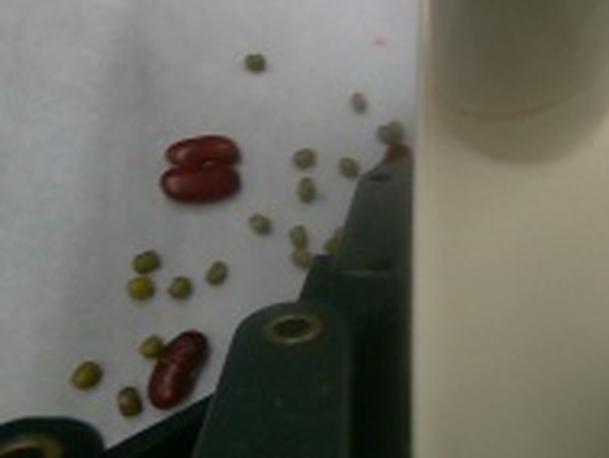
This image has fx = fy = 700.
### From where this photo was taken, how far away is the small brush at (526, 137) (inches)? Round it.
Around 3 in.

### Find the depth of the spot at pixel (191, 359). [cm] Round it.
Around 15 cm.

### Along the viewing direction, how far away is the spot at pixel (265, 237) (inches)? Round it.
Around 7 in.

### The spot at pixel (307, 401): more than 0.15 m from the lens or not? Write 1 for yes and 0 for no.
0

